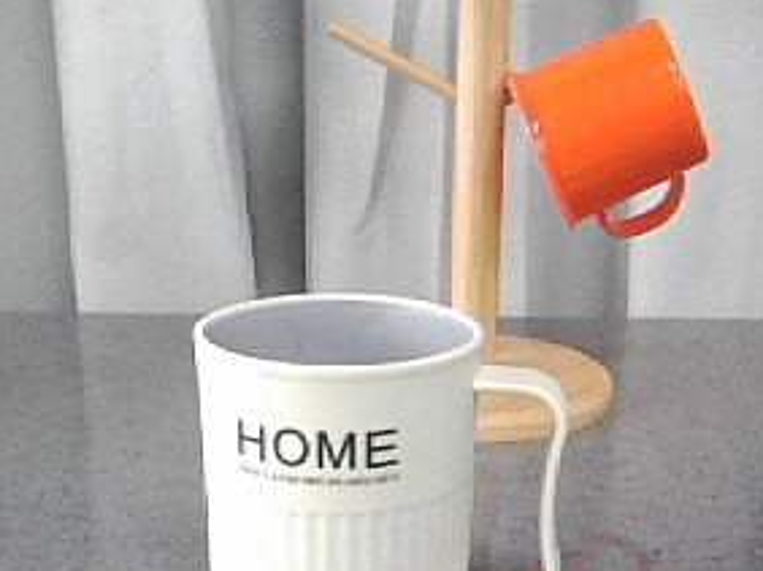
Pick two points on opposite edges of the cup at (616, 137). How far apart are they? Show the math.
Physical size ≈ 6.6 cm
Edges: (545, 167), (693, 106)
Apparent size = sqrt((693 - 545)^2 + (167 - 106)^2) = 160 px
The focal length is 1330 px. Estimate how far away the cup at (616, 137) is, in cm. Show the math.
Depth = focal length * physical size / apparent size = 1330 * 6.6 / 160 = 54.9 cm
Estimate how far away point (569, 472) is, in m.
0.537
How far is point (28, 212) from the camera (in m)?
0.771
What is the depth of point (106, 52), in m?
0.718
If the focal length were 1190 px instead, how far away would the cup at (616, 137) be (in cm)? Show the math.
Depth = focal length * physical size / apparent size = 1190 * 6.6 / 160 = 49.1 cm
